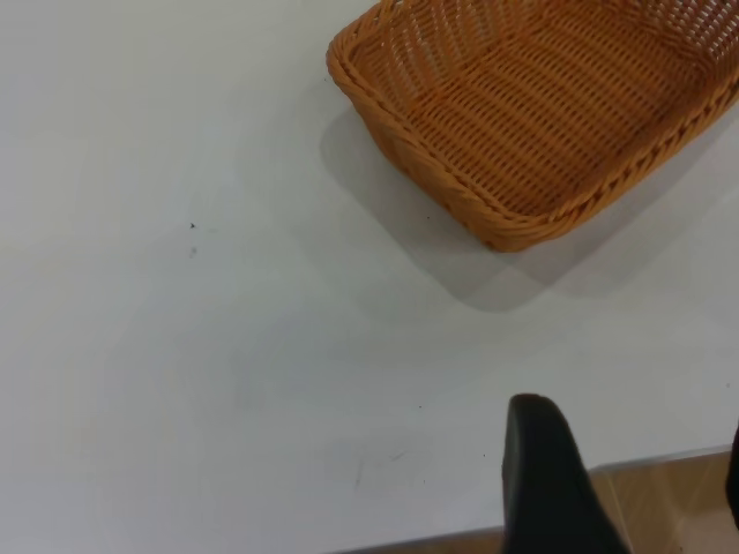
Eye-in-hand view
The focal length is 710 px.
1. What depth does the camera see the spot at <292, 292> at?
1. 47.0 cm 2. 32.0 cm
1
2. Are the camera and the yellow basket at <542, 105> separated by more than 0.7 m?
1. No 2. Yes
1
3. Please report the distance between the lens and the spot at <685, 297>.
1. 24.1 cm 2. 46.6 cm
2
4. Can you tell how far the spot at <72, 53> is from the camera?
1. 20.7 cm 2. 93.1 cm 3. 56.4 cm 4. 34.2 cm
3
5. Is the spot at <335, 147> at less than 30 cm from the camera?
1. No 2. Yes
1
